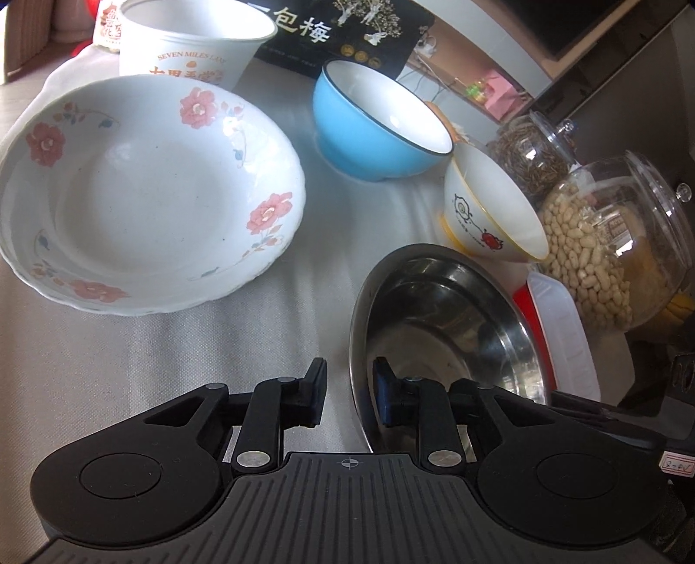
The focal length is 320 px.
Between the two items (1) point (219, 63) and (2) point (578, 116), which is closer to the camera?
(1) point (219, 63)

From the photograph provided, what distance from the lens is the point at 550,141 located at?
0.460 m

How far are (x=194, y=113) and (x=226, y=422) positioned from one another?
215mm

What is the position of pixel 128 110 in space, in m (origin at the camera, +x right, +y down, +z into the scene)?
(-0.157, -0.125, 0.168)

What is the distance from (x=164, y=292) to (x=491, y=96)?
2.275 m

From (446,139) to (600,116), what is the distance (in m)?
3.139

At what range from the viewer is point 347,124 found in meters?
0.228

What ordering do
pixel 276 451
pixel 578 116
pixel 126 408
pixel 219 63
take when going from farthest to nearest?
pixel 578 116
pixel 219 63
pixel 126 408
pixel 276 451

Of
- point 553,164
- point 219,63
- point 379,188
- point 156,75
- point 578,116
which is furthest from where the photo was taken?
point 578,116

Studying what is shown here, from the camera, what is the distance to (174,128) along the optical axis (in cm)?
19.4

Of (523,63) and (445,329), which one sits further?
(523,63)

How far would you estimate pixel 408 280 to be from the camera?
20.4cm

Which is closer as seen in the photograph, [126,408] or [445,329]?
[126,408]

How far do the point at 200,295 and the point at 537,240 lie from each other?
0.344 metres

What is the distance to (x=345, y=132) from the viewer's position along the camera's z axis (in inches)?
9.22

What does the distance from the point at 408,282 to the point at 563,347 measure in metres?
0.292

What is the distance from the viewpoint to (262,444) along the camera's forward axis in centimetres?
6.5

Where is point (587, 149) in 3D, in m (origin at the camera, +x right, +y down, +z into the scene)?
(2.462, -1.404, 2.460)

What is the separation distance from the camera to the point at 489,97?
1.740 m

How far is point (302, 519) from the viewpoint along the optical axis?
44 millimetres

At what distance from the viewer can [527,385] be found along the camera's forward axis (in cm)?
19.5

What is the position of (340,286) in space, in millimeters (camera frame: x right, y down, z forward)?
(-5, 0, 221)

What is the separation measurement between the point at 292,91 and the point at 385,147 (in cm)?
17.3
